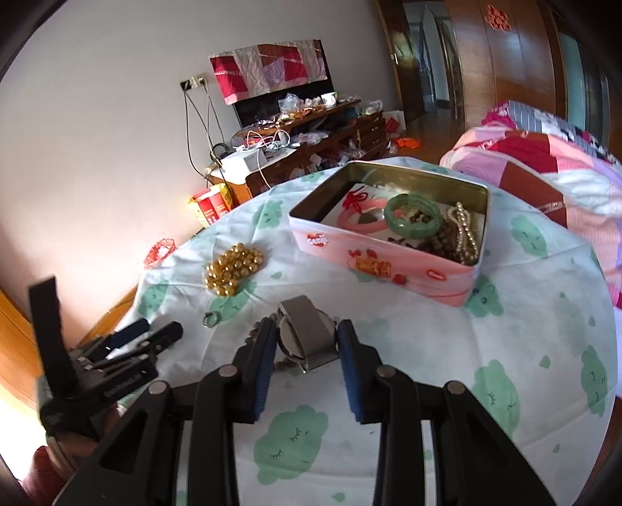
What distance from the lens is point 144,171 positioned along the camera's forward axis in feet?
3.585

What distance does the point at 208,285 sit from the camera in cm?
25.6

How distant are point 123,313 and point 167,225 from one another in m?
0.684

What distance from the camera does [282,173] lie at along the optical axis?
1.237 meters

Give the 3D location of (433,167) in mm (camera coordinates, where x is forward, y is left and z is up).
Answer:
(330, -215, 162)

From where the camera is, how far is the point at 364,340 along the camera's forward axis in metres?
0.181

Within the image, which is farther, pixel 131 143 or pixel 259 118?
pixel 259 118

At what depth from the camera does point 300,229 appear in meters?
0.252

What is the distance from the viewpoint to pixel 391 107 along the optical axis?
2.312m

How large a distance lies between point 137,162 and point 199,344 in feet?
4.492

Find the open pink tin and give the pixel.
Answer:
[388,268]

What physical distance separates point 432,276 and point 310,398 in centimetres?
13.4

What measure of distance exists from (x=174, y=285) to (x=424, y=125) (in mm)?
3365

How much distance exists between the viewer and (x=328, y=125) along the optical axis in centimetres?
149.9

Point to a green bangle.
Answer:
[411, 216]

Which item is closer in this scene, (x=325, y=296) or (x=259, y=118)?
(x=325, y=296)

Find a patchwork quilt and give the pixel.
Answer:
(544,167)

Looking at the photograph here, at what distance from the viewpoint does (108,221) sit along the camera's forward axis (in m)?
1.040

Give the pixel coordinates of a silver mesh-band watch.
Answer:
(308, 332)

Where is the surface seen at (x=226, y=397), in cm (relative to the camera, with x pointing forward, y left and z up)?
(6.7, 2.5, -4.3)

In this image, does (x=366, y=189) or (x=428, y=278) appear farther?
(x=366, y=189)
